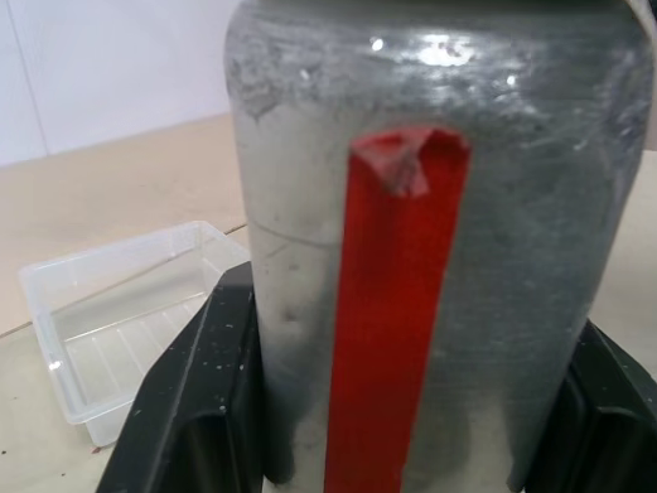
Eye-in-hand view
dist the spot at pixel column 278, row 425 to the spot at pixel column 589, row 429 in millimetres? 40 mm
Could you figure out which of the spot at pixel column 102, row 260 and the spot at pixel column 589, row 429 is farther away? the spot at pixel column 102, row 260
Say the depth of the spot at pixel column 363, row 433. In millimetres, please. 62 mm
